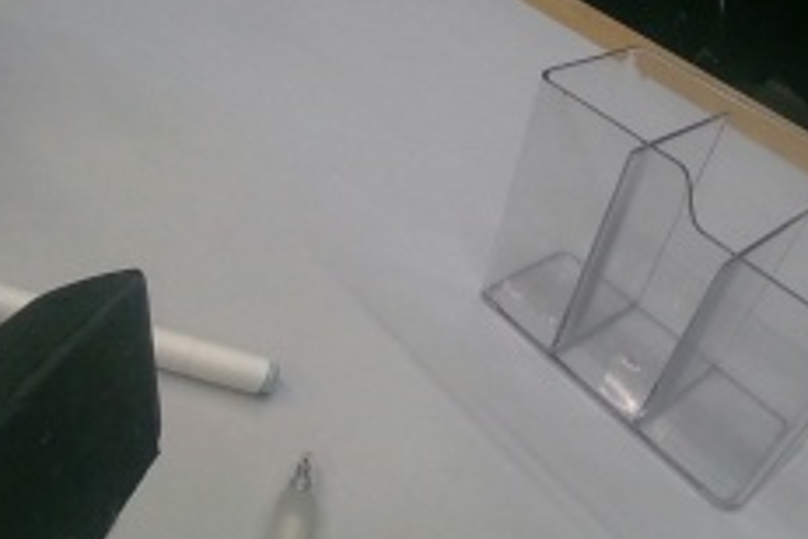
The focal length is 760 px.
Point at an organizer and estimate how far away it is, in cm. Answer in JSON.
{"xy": [683, 253], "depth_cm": 23.2}
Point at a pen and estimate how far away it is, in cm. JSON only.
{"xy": [194, 358], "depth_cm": 25.3}
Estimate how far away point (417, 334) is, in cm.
29.4
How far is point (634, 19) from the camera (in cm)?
181.0
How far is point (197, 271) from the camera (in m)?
0.30
